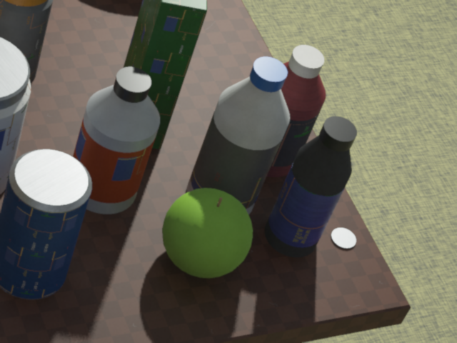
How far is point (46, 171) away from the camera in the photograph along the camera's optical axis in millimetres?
1098

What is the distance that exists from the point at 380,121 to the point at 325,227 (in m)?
1.376

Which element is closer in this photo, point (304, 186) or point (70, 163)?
point (70, 163)

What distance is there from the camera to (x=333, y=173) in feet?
3.928

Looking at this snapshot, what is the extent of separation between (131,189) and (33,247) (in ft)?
0.502

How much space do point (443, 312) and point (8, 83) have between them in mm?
1349

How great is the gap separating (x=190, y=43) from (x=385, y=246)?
4.075 feet

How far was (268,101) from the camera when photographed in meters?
1.190

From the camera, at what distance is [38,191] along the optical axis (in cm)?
108.2

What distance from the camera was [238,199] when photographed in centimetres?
125.8

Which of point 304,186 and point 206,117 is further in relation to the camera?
point 206,117

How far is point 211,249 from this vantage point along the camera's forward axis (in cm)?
117.8

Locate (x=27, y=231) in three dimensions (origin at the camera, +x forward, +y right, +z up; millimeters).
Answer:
(1096, -159, -48)

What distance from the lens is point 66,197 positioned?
108.5 cm

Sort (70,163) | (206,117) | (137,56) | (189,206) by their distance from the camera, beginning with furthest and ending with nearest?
(206,117) → (137,56) → (189,206) → (70,163)

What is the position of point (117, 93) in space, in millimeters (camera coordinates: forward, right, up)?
(1169, -94, 66)

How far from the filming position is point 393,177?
8.276 feet
